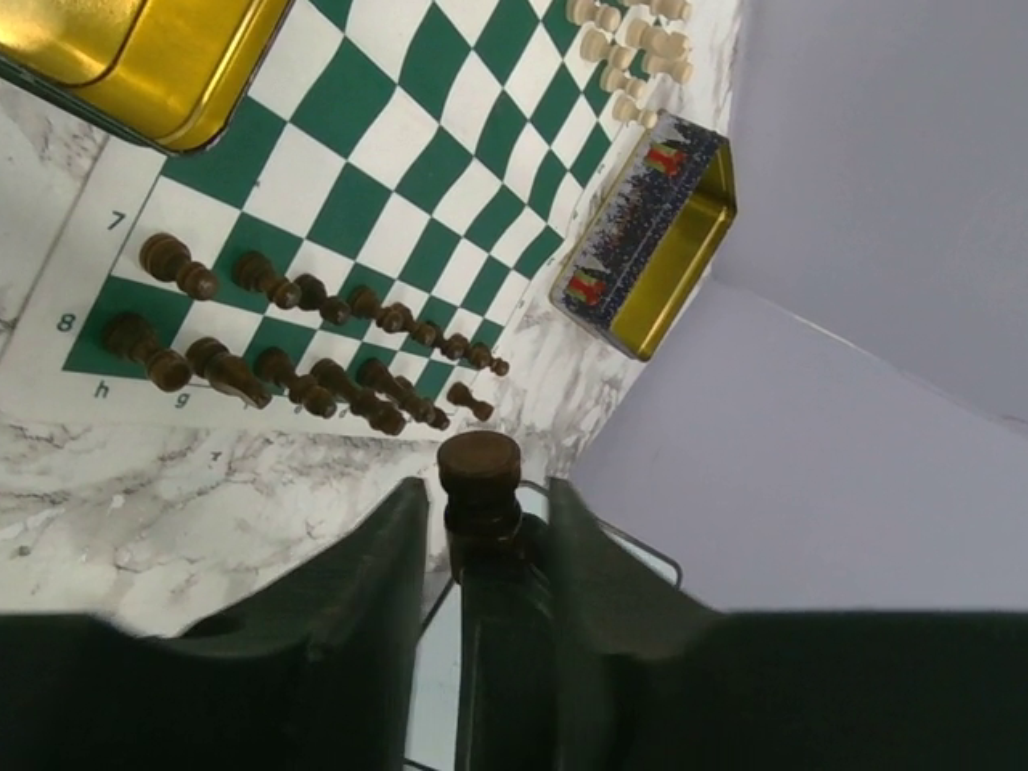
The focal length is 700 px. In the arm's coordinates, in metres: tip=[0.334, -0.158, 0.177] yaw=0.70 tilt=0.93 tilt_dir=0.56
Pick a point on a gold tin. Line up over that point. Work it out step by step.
Gold tin: pixel (635, 265)
Spot straight below the gripper: (51, 187)
Error right in the image: about 0.294 m
Error up in the image: about -0.239 m
Image right, in the arm's axes = (cos(yaw), sin(yaw)) = (cos(0.70), sin(0.70)) = (0.765, 0.644)
Image up, in the arm's axes = (-sin(yaw), cos(yaw)) = (-0.644, 0.765)
Move = error right * image right + error up * image up = 0.294 * (0.765, 0.644) + (-0.239) * (-0.644, 0.765) = (0.379, 0.007) m
Target = tip + move = (0.334, -0.158) + (0.379, 0.007) = (0.713, -0.151) m
Distance to move = sqrt(0.379^2 + 0.007^2) = 0.379 m
Lined up already (within 0.02 m)? 0.379 >= 0.02, so no
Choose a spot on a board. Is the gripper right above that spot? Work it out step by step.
Board: pixel (397, 169)
Spot straight below the gripper: (51, 187)
Error right in the image: about 0.128 m
Error up in the image: about -0.073 m (as if seen from straight overhead; perspective puts the point's pixel above the landing spot)
Image right, in the arm's axes = (cos(yaw), sin(yaw)) = (cos(0.70), sin(0.70)) = (0.765, 0.644)
Image up, in the arm's axes = (-sin(yaw), cos(yaw)) = (-0.644, 0.765)
Move = error right * image right + error up * image up = 0.128 * (0.765, 0.644) + (-0.073) * (-0.644, 0.765) = (0.145, 0.027) m
Target = tip + move = (0.334, -0.158) + (0.145, 0.027) = (0.479, -0.131) m
Distance to move = sqrt(0.145^2 + 0.027^2) = 0.147 m
Lined up (within 0.02 m)? 0.147 >= 0.02, so no
